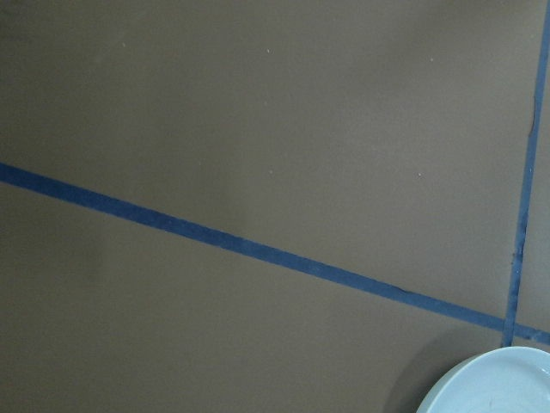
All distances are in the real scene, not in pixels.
**How long would a straight line from point [66, 26] to point [394, 60] be? Use a full sentence.**
The direct distance between point [66, 26] and point [394, 60] works out to 223mm.

**How far off is point [394, 60] from whoever took this picture? Use a full sentence.**
The camera sees point [394, 60] at a depth of 302mm.

**Checking: how far is point [125, 157] from my camera right now? Use a full sentence.**
The distance between the lens and point [125, 157] is 237mm.

**Can you tell how far point [5, 260] is from the camera? Use a full sentence.**
The range from the camera to point [5, 260] is 213mm.

**Depth to point [471, 380], please. Use a full sentence.**
The z-distance from the camera to point [471, 380] is 280mm.

**How far is point [233, 189] from me, looking through this camera? Use a full sentence.**
Relative to the camera, point [233, 189] sits at a depth of 254mm.

